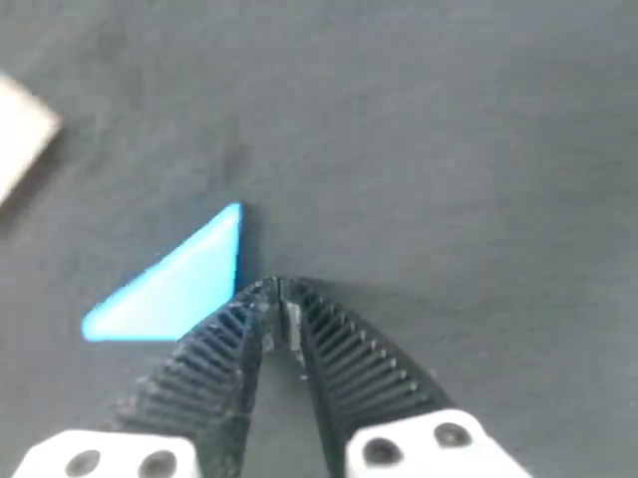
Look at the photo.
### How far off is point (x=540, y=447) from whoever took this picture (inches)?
5.7 inches

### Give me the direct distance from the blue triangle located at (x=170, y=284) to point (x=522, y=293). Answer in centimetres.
9.2 centimetres

